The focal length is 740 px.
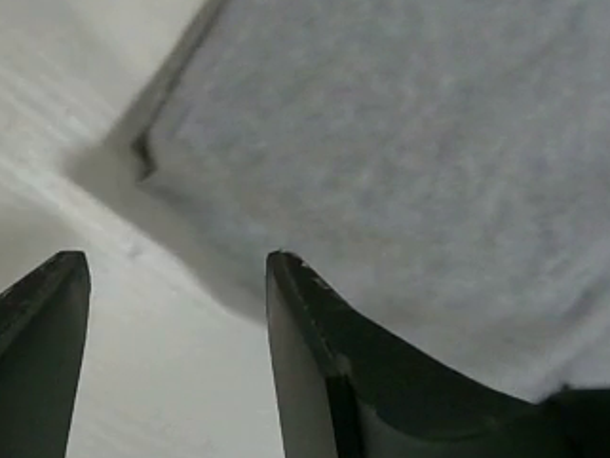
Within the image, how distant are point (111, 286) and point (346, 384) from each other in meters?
0.115

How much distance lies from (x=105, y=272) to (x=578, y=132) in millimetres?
222

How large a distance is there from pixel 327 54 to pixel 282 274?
11.0cm

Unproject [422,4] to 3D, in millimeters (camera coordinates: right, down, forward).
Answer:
(39, -75, 251)

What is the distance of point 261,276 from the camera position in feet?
0.713

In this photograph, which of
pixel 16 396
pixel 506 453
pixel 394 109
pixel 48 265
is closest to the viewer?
pixel 506 453

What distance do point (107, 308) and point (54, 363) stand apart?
0.063m

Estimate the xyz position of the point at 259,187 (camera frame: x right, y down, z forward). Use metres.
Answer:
(-0.013, -0.012, 0.213)

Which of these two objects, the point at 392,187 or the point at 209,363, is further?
the point at 392,187

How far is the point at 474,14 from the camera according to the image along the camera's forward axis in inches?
10.63

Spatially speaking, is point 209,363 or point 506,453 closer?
point 506,453

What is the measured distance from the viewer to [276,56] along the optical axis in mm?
212

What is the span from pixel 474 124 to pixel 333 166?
7.1 cm

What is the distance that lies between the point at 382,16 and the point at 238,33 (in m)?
0.059

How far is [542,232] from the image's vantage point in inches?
12.36

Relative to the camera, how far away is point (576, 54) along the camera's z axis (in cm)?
31.7

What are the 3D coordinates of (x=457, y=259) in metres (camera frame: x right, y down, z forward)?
(0.054, 0.011, 0.278)

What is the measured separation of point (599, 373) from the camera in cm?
35.8

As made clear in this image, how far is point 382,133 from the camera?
9.63 inches

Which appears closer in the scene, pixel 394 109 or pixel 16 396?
pixel 16 396

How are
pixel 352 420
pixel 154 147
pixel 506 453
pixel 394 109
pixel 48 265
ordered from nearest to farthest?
pixel 506 453
pixel 352 420
pixel 48 265
pixel 154 147
pixel 394 109

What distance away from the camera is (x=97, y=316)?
0.183m

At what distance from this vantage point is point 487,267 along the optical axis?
0.291 metres
